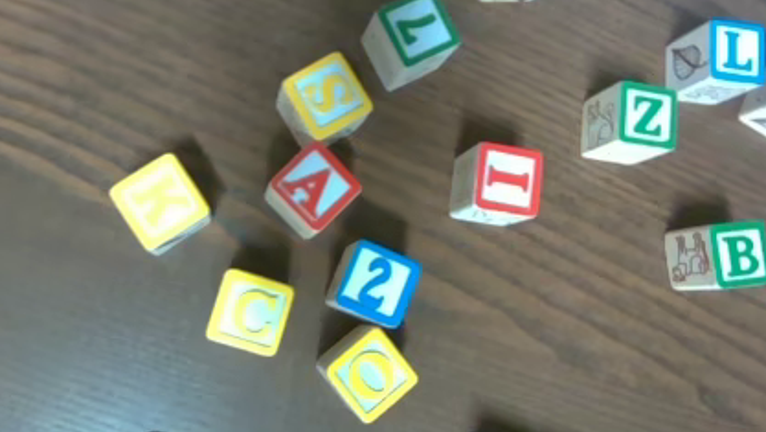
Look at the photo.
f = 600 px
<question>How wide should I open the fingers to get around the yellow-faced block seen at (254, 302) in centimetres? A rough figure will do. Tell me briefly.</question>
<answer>3 cm</answer>
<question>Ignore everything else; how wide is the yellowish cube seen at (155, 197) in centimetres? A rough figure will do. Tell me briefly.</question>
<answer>Close to 3 cm.</answer>
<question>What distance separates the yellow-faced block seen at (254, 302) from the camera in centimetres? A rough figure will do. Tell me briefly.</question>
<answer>The camera is 24 cm from the yellow-faced block seen at (254, 302).</answer>
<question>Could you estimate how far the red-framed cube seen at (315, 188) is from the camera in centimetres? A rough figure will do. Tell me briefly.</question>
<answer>The camera is 25 cm from the red-framed cube seen at (315, 188).</answer>
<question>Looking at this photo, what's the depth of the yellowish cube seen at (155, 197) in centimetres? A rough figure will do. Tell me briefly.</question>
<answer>Estimated at 24 cm.</answer>
